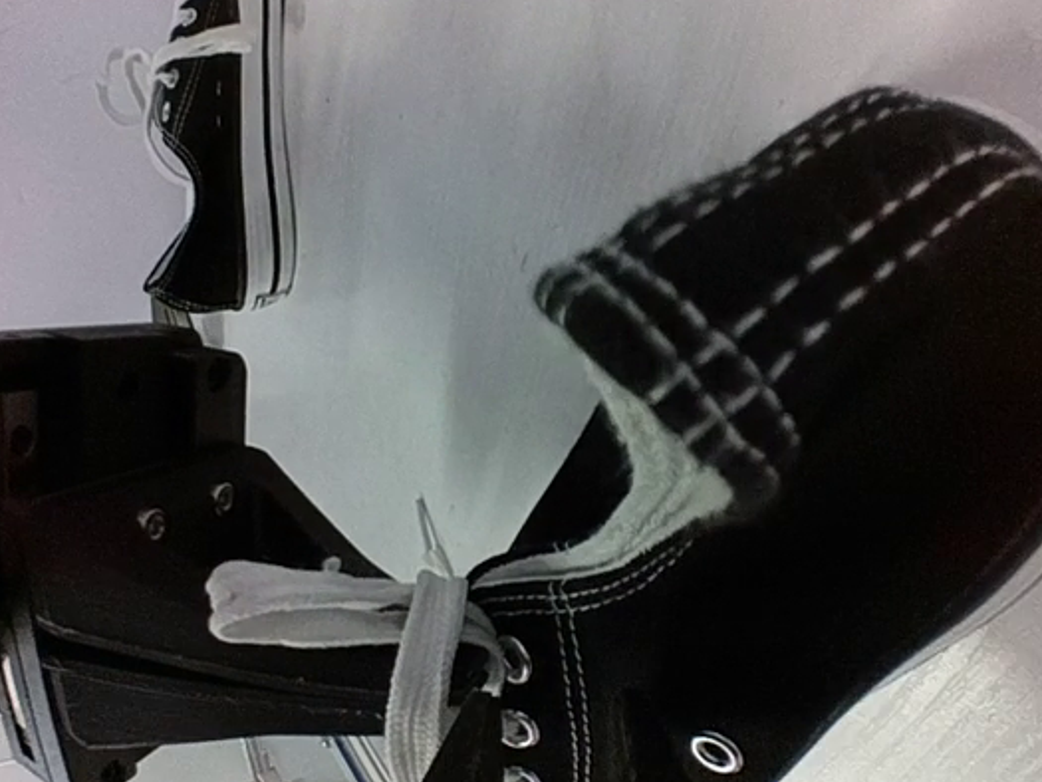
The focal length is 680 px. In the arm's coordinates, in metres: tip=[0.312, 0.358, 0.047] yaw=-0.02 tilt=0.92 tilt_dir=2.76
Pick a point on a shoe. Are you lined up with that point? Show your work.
Shoe: pixel (207, 90)
Where the gripper would land if it went straight down: (572, 709)
Gap right in the picture ≈ -0.271 m
Gap up in the picture ≈ 0.148 m
Picture right, in the arm's axes = (cos(yaw), sin(yaw)) = (cos(-0.02), sin(-0.02)) = (1.000, -0.020)
Picture up, in the arm's axes = (-sin(yaw), cos(yaw)) = (0.020, 1.000)
Move = gap right * picture right + gap up * picture up = -0.271 * (1.000, -0.020) + 0.148 * (0.020, 1.000) = (-0.268, 0.153) m
New position = tip + move = (0.312, 0.358) + (-0.268, 0.153) = (0.044, 0.511) m
Distance to move = sqrt((-0.268)^2 + 0.153^2) = 0.309 m
Lined up (within 0.02 m)? 0.309 >= 0.02, so no
